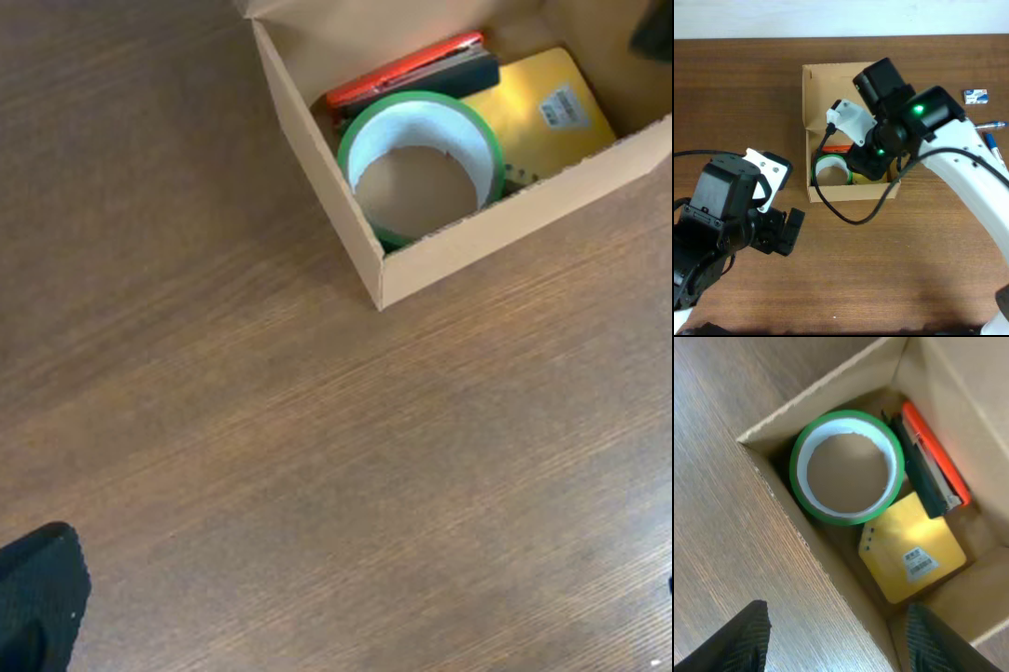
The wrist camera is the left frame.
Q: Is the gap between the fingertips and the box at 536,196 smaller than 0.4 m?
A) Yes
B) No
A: A
